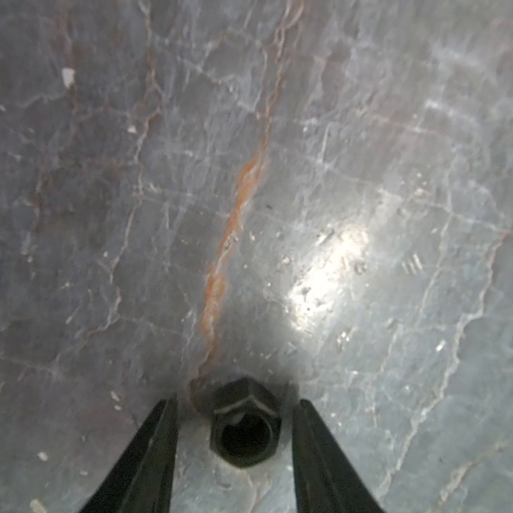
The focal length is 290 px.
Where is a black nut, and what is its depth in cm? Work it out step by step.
Pixel: (245, 432)
Edge pixels: (212, 420), (281, 425)
Size in pixels = √((281 − 212)² + (425 − 420)²) = 69 px
True size ≈ 2.1 cm
Distance = focal length × true size ÷ size in pixels = 290 × 2.1 ÷ 69 = 8.8 cm
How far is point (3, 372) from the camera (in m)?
0.09
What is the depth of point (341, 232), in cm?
9.1
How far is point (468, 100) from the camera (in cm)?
8.6
